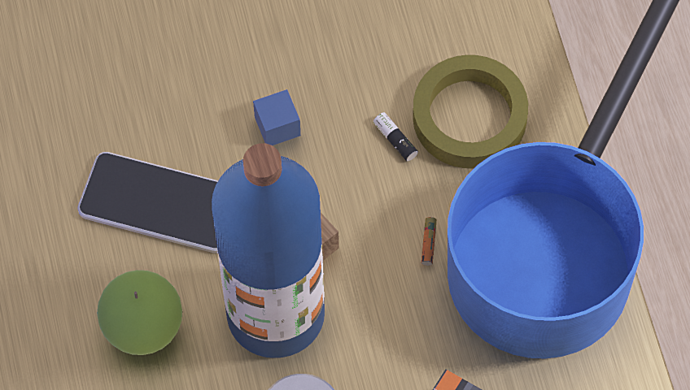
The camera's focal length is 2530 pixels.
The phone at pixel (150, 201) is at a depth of 2.30m.
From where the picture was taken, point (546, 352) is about 2.22m away.
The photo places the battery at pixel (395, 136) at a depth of 2.32m.
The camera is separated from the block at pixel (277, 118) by 2.31m.
